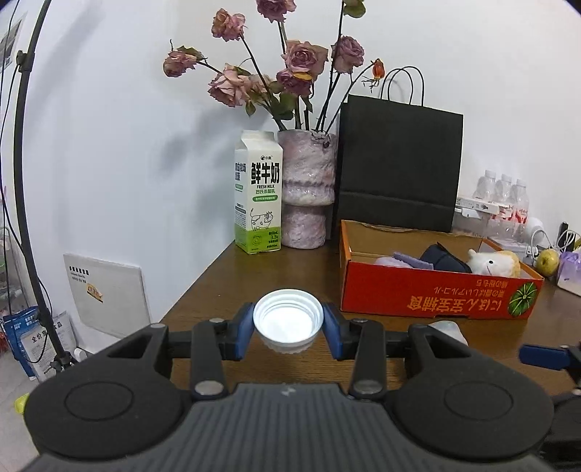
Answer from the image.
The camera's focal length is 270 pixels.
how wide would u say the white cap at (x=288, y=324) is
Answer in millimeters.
34
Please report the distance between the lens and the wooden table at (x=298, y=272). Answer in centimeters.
45.8
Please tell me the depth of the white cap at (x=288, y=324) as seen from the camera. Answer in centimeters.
13.1
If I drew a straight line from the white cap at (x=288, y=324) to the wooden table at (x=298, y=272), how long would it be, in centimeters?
32.7
